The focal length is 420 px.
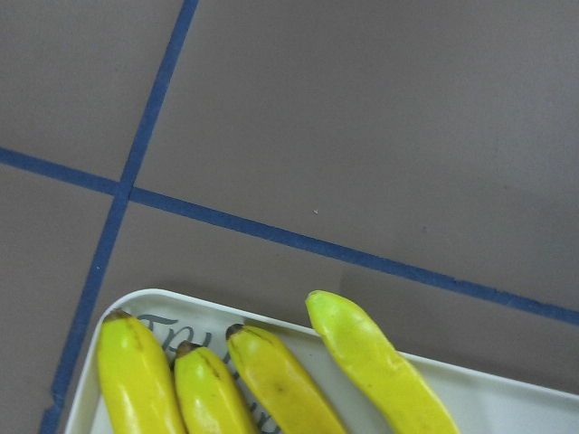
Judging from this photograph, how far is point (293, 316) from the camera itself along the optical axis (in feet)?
0.921

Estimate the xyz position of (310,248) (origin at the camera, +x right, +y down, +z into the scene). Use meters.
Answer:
(0.014, 0.020, 0.288)

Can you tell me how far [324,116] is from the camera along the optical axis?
0.304 meters

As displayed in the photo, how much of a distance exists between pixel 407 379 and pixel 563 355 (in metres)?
0.139

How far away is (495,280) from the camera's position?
29.8 centimetres

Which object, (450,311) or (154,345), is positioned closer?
(154,345)

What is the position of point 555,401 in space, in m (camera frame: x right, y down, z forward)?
(0.182, 0.125, 0.286)

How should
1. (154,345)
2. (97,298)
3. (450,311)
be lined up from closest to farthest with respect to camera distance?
(154,345) → (97,298) → (450,311)

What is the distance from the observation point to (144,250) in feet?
0.907

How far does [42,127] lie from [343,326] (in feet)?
0.772

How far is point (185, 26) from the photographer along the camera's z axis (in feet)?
0.993

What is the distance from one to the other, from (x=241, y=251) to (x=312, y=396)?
0.101 metres

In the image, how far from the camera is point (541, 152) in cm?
31.7

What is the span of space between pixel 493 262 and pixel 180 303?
0.716 ft

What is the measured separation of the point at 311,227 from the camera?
0.953ft

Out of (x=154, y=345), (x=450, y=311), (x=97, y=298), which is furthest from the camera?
(x=450, y=311)

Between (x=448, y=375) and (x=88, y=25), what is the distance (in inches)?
13.62

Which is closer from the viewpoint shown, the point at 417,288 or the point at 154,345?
the point at 154,345

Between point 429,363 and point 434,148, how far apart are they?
15.1 cm

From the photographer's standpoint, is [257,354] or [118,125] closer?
[257,354]

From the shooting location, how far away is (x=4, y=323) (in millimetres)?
260

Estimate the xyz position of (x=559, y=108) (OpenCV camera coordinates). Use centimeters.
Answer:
(20.9, -8.6, 32.4)

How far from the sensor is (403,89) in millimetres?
313
